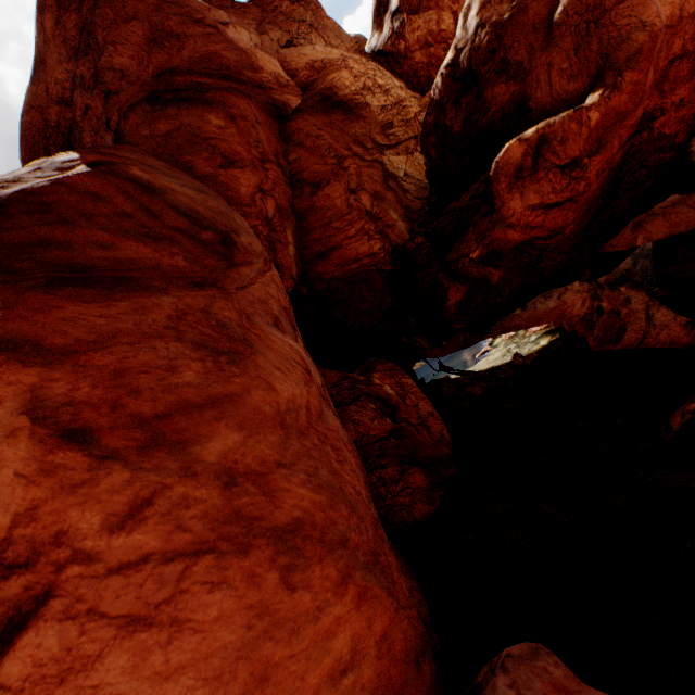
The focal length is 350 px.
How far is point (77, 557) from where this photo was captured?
16.9 ft

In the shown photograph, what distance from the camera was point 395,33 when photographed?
2581 centimetres

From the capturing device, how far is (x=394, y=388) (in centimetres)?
1593

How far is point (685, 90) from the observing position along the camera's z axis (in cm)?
1193

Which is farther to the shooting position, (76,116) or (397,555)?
(76,116)

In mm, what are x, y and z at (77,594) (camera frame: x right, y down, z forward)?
(-3922, 3591, 5051)

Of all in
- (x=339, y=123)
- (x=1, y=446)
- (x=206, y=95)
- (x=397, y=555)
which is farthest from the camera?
(x=339, y=123)

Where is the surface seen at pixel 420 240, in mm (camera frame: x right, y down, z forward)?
(3467, -5060, 16438)

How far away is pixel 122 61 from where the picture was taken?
54.4 ft

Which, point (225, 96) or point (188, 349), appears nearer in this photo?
point (188, 349)

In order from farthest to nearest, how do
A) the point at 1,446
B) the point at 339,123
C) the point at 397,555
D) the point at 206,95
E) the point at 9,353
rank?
the point at 339,123 → the point at 206,95 → the point at 397,555 → the point at 9,353 → the point at 1,446

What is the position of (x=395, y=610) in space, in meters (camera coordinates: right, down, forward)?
(1.00, 5.47, 7.21)

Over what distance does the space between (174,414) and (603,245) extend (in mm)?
19793

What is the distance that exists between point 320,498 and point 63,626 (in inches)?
163

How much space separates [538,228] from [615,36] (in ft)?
17.5

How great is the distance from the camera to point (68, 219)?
8.14 meters

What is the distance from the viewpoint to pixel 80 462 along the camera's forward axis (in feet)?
18.4

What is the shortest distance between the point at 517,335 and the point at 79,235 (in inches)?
1971

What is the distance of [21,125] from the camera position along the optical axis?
77.8 feet

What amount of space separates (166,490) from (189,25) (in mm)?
22002

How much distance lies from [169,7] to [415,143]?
14926 mm

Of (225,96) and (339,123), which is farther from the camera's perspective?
(339,123)

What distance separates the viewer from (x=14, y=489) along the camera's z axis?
513 cm
